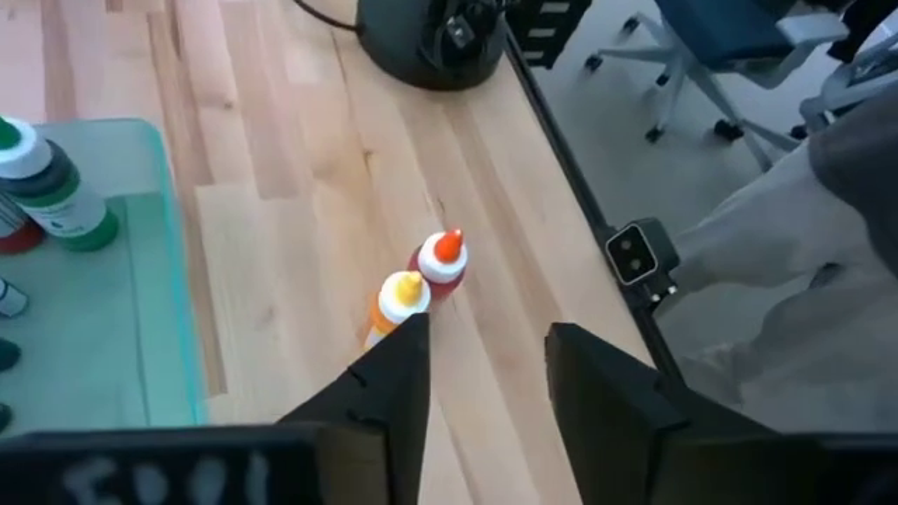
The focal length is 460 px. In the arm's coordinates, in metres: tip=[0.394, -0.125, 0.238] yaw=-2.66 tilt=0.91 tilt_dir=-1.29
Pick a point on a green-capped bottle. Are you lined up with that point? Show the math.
Green-capped bottle: at (42, 184)
Going straight down, the gripper lands at: (383, 455)
Gap right in the picture ≈ -0.199 m
Gap up in the picture ≈ 0.114 m
Picture right, in the arm's axes = (cos(yaw), sin(yaw)) = (cos(-2.66), sin(-2.66)) = (-0.886, -0.463)
Picture up, in the arm's axes = (-sin(yaw), cos(yaw)) = (0.463, -0.886)
Move = gap right · picture right + gap up · picture up = -0.199 · (-0.886, -0.463) + 0.114 · (0.463, -0.886) = (0.229, -0.009) m
New position = tip + move = (0.394, -0.125) + (0.229, -0.009) = (0.623, -0.134) m
Length of the move = √(0.229² + (-0.009)²) = 0.229 m
Lined up (within 0.02 m)? 0.229 ≥ 0.02, so no
